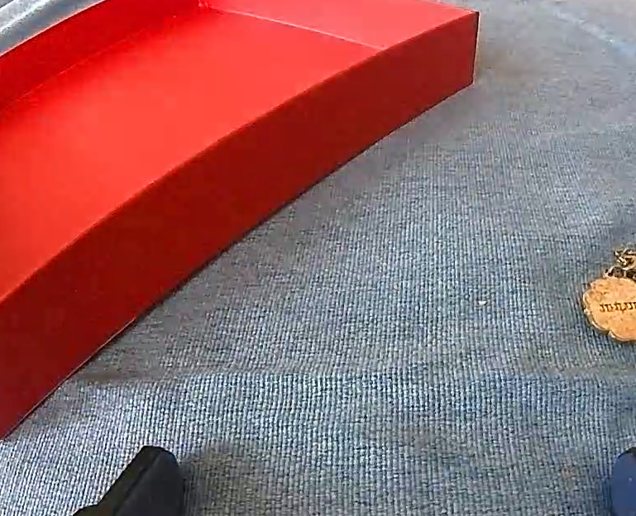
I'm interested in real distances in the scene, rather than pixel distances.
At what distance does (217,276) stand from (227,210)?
0.020 metres

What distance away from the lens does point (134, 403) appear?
12.6cm

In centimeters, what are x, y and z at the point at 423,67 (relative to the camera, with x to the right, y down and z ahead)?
(3.9, -7.5, 18.6)

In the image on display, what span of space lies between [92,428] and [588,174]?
7.13 inches

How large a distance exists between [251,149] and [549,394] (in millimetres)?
106

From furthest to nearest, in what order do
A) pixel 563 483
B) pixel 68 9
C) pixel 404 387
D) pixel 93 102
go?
pixel 68 9 > pixel 93 102 > pixel 404 387 > pixel 563 483

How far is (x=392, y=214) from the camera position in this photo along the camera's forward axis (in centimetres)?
16.1

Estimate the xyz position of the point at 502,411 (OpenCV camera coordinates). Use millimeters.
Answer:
(42, 35, 108)

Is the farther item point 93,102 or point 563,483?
point 93,102

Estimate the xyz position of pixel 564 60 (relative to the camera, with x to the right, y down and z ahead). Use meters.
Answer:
(0.124, -0.107, 0.229)

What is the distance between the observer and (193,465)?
11.1 cm

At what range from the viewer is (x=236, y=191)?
151 mm

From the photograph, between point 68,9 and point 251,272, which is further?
point 68,9

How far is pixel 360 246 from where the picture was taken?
153 millimetres

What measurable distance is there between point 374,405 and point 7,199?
189mm

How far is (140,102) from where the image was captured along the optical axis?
0.239 m

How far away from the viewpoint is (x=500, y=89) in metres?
0.211

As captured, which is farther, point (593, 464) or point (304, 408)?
point (304, 408)

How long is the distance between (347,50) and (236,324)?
170 millimetres

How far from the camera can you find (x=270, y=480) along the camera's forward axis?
4.17 inches

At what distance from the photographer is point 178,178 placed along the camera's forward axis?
0.133m

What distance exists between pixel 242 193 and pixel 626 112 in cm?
17.0

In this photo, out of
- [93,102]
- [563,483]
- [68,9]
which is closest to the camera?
[563,483]
